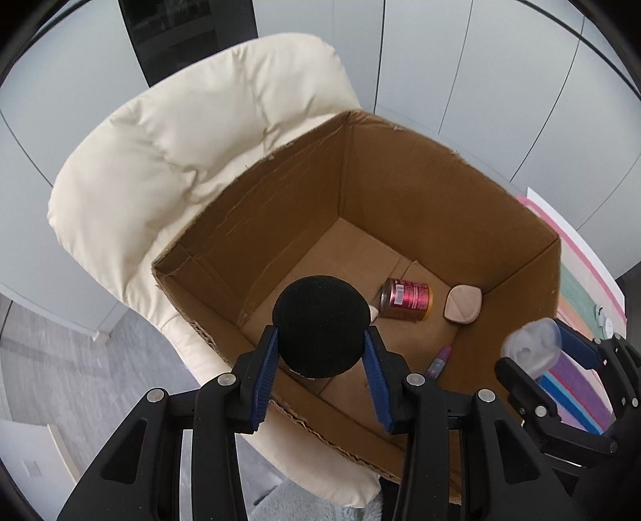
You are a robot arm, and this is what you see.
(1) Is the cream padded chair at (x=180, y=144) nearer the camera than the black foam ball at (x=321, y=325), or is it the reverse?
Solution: black foam ball
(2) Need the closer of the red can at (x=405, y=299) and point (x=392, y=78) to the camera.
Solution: red can at (x=405, y=299)
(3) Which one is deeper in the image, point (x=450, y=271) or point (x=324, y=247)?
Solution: point (x=324, y=247)
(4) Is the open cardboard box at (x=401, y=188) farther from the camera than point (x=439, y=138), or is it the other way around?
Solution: point (x=439, y=138)
